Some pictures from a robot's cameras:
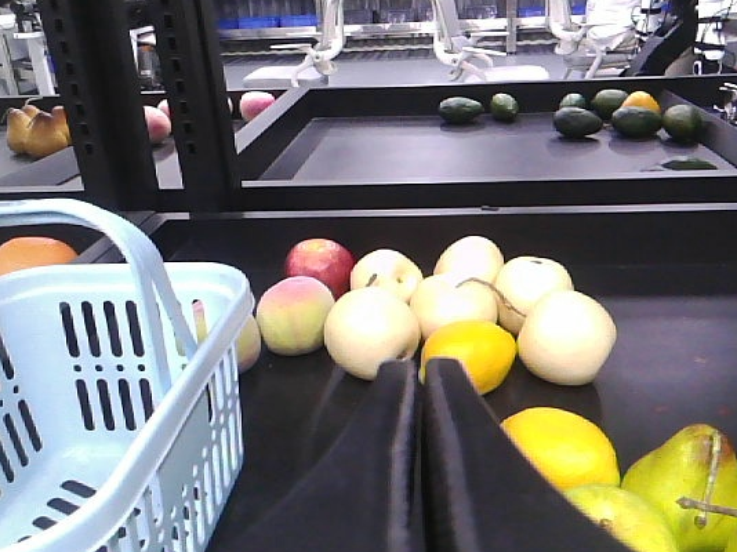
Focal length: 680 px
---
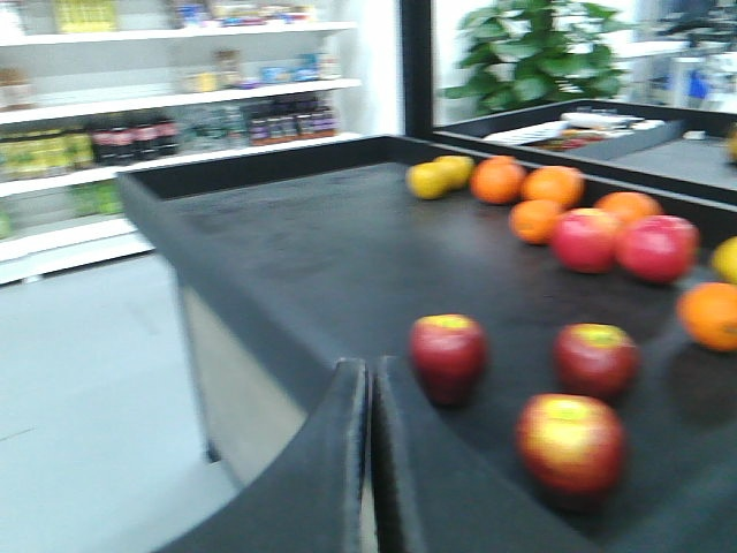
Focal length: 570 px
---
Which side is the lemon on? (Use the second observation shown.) right
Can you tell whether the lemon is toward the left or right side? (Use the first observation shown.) right
